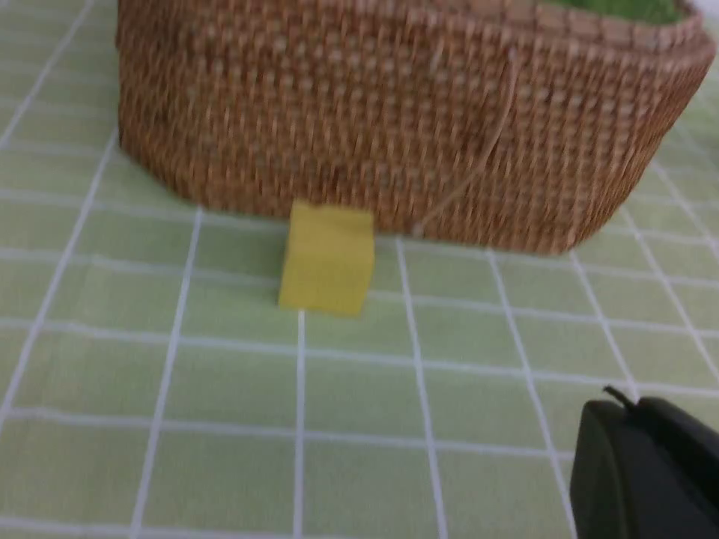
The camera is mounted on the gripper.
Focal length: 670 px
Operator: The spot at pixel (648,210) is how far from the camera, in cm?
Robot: Approx. 45 cm.
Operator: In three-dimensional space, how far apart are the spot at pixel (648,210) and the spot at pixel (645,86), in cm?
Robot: Approx. 18 cm.
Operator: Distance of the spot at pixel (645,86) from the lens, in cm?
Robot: Approx. 29 cm.
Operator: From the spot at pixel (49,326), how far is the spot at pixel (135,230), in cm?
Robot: Approx. 7 cm.
